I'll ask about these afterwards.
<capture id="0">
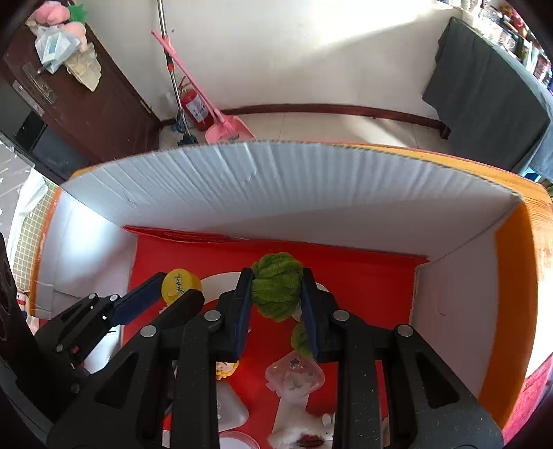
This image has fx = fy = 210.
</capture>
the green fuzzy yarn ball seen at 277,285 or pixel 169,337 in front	pixel 169,337
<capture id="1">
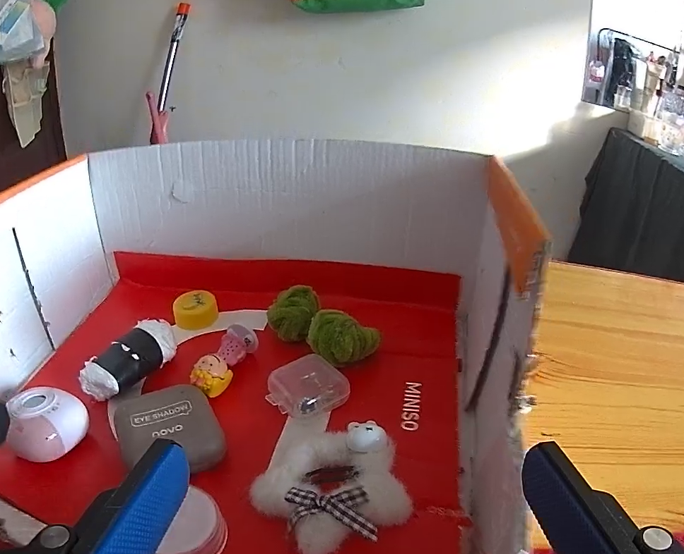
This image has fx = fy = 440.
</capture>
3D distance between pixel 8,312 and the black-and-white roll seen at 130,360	4 inches
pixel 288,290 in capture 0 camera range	4 inches
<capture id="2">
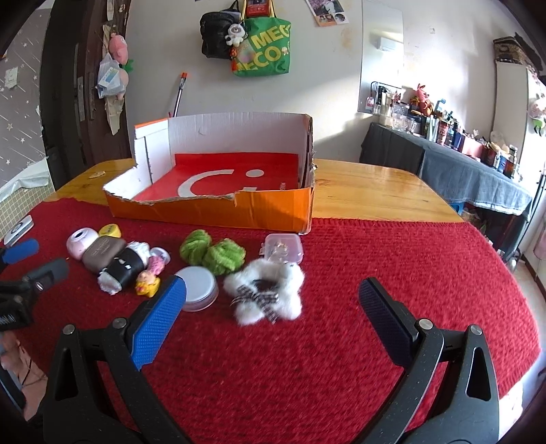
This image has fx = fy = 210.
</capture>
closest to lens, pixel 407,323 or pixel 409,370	pixel 409,370
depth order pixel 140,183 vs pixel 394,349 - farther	pixel 140,183
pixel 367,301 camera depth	4 inches
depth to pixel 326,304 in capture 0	3 inches
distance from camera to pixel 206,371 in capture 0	2 inches
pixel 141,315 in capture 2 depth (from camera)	3 inches
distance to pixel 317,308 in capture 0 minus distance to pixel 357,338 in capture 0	1 inch
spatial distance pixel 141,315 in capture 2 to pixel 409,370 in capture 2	4 inches
